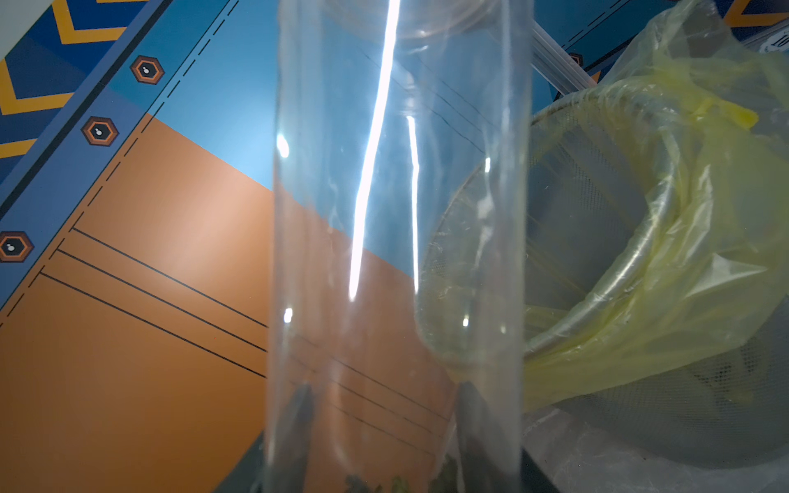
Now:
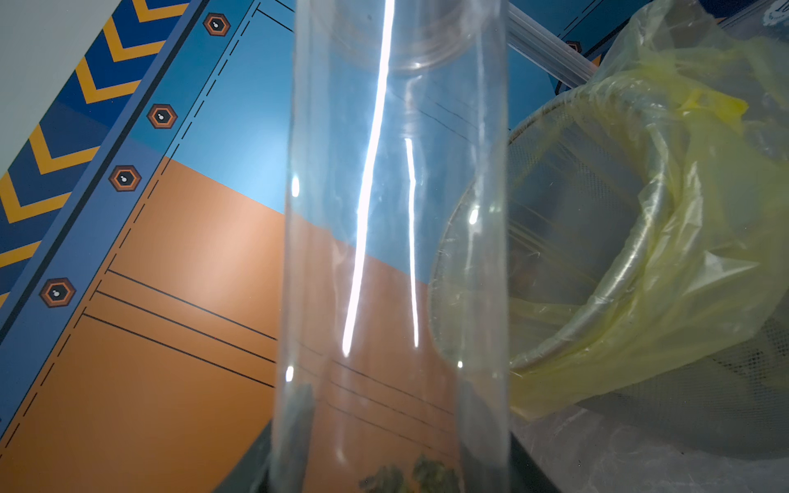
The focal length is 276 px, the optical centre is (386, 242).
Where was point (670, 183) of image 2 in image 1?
[678, 185]
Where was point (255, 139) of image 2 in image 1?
[247, 108]
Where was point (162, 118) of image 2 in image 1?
[147, 72]
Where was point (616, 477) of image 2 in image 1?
[580, 478]
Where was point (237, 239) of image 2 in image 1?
[219, 211]
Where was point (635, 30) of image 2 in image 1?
[652, 35]
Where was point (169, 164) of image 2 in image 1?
[151, 123]
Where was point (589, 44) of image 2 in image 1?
[591, 59]
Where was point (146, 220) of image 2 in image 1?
[120, 179]
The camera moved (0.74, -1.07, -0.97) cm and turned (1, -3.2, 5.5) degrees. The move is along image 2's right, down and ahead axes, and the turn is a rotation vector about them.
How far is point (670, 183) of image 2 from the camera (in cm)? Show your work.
In image 1: (678, 185)
Lens distortion: small
With the camera's turn undone = (678, 185) rotated by (-1, 3.2, -5.5) degrees = (704, 156)
Parallax in x = 704 − 670 = 34 px
Pixels from centre = 704 − 386 = 318 px
Depth = (focal length × move right − pixels from centre × move ahead) / parallax = (276 × 0.74 − 318 × (-0.97)) / 34 = (204.24 − (-308.46)) / 34 = 512.7 / 34 = 15.1 cm
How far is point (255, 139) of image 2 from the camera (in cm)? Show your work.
In image 1: (247, 108)
Lens distortion: small, but non-square pixels can throw off triangulation
Depth ≈ 52.5 cm
